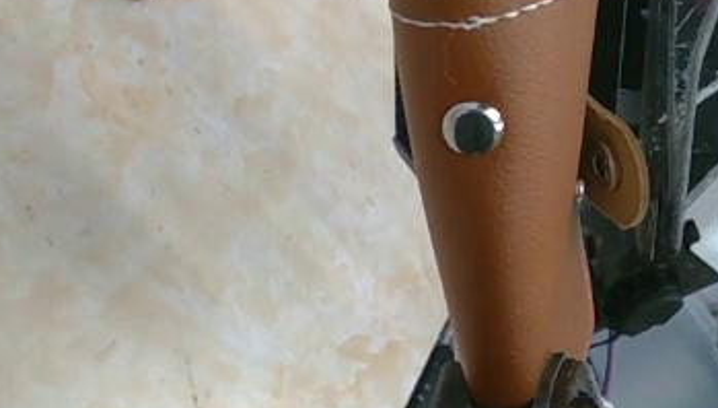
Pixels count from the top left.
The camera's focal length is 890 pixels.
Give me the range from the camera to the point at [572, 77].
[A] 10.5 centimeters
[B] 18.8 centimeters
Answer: A
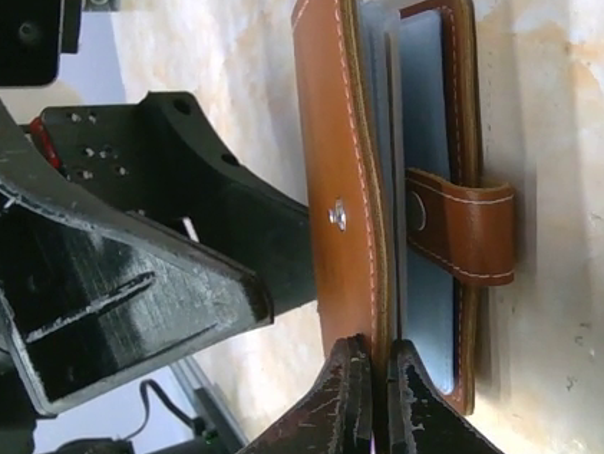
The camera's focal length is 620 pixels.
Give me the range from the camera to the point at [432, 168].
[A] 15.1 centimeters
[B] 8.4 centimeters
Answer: A
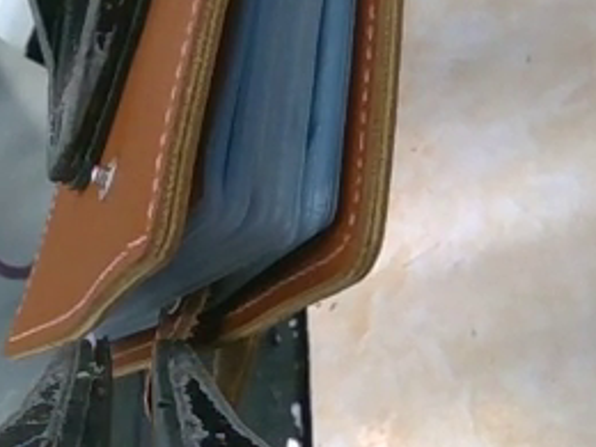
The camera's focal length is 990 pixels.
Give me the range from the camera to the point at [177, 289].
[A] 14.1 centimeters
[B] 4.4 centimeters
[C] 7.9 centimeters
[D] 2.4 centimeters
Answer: A
